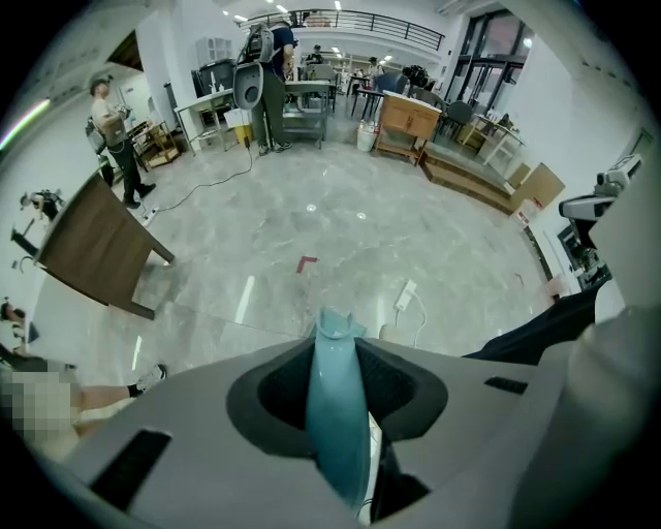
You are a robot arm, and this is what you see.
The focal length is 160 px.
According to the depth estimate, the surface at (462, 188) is 1476 millimeters from the camera.
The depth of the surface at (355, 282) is 847 millimeters.
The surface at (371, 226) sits 1062 millimeters from the camera.
